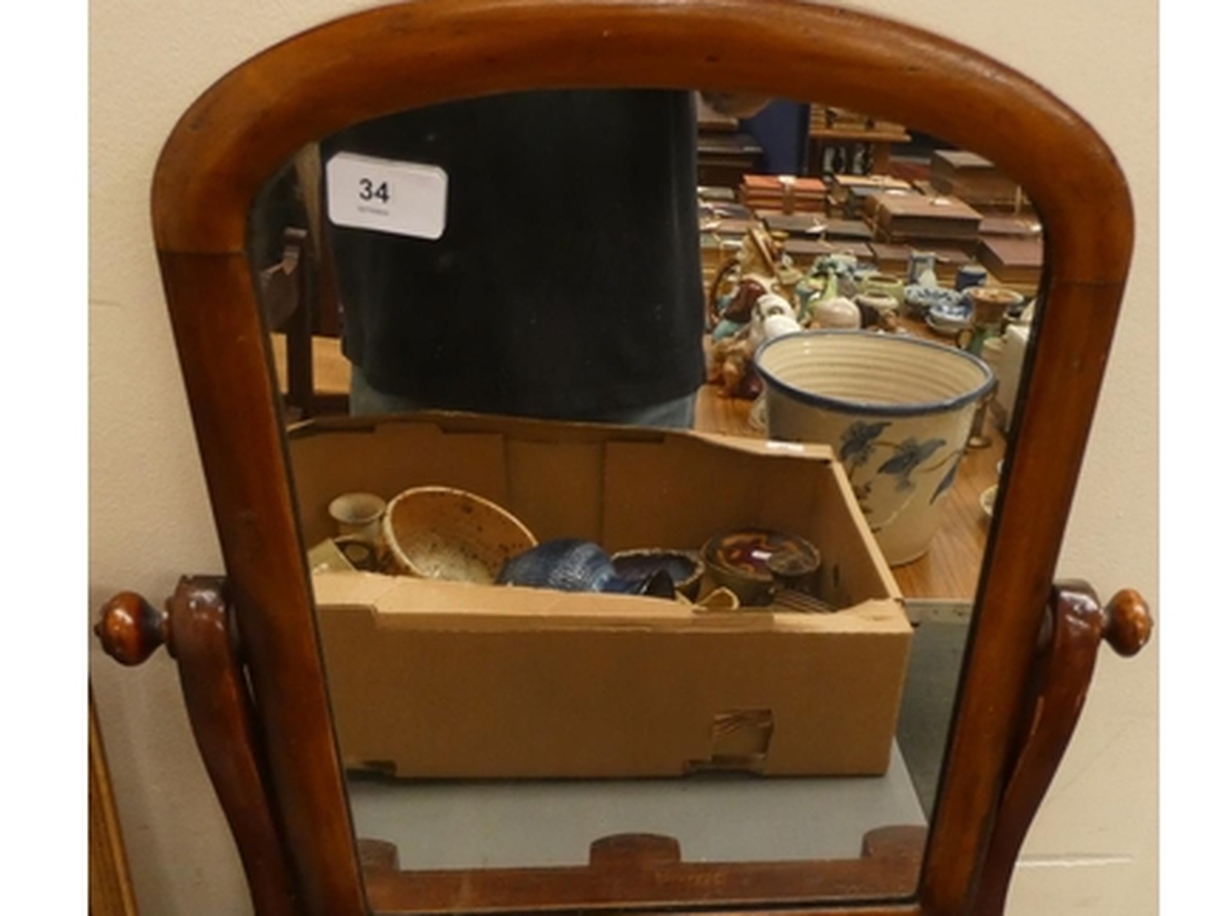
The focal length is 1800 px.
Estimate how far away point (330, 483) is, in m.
0.946
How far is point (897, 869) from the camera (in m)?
1.055
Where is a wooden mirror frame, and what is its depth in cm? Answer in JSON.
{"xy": [622, 55], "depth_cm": 81.5}
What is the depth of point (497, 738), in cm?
104.0
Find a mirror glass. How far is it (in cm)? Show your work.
Position in the image: (622, 523)
Edges: (616, 903), (662, 92)
Size in pixels = √((662 − 616)² + (903 − 92)²) = 812 px
Real size ≈ 43.9 cm
Depth = focal length × real size ÷ size in pixels = 1800 × 43.9 ÷ 812 = 97.3 cm
